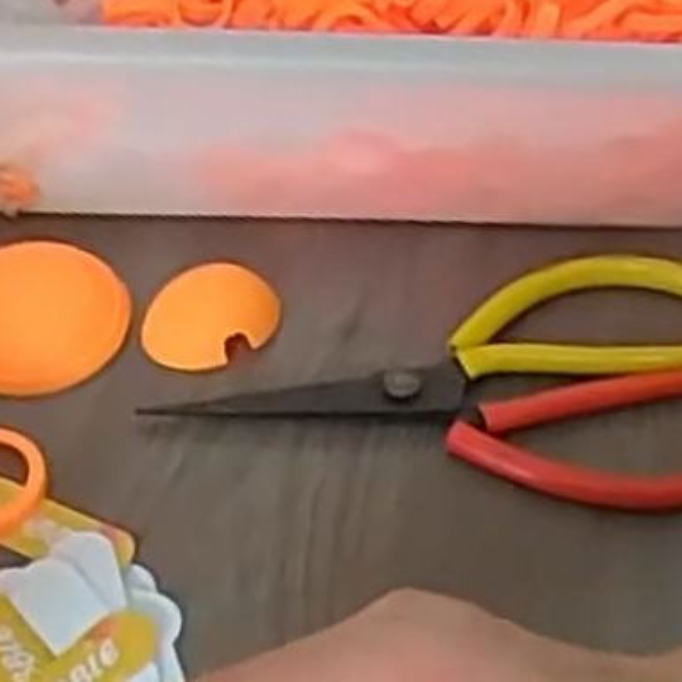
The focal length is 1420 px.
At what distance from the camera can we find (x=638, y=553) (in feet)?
1.24

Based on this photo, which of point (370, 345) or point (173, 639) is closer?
point (173, 639)

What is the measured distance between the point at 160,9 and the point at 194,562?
0.697ft

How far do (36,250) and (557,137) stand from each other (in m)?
0.16

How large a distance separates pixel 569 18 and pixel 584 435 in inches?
5.29

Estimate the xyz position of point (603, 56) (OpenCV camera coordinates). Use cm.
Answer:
(7.0, -7.5, 37.4)

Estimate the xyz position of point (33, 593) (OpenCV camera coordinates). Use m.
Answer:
(-0.077, 0.064, 0.363)

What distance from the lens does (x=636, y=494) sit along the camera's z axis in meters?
0.38

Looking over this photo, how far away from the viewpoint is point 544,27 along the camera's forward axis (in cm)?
44.7

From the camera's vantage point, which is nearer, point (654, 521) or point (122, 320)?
point (654, 521)

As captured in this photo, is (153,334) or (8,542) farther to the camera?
(153,334)

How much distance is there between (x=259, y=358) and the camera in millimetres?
419

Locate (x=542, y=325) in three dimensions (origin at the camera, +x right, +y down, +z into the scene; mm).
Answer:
(60, -4, 421)

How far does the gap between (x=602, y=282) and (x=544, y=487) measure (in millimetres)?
81

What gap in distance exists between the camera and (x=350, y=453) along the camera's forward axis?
1.298 ft

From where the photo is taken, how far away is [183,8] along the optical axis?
0.51m

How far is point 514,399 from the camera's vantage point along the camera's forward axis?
1.321 ft

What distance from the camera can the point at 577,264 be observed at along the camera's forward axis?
430mm

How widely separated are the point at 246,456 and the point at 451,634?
0.15 m

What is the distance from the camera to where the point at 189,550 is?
1.220ft

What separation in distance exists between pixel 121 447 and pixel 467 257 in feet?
0.43
